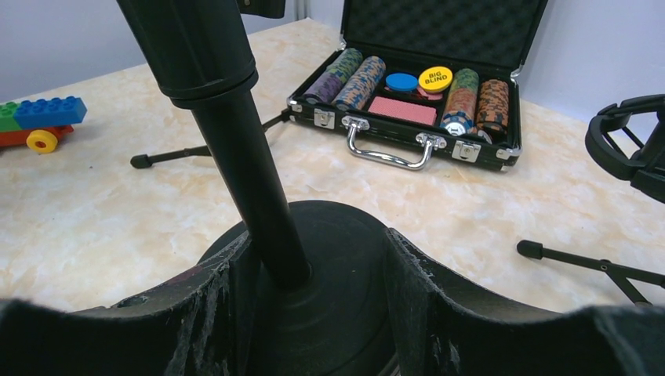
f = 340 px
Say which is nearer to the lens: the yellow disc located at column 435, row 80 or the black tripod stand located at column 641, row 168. Of the yellow disc located at column 435, row 80 and the black tripod stand located at column 641, row 168, the lower depth value goes to the black tripod stand.
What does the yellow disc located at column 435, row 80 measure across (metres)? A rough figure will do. For the yellow disc located at column 435, row 80, the width is 0.05 m.
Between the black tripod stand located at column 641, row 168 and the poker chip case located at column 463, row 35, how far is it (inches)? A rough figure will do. A string stretched from the poker chip case located at column 463, row 35 to the black tripod stand located at column 641, row 168 would measure 18 in.
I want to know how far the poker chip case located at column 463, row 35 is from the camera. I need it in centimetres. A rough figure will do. The z-distance from the camera to the poker chip case located at column 463, row 35 is 54 cm.
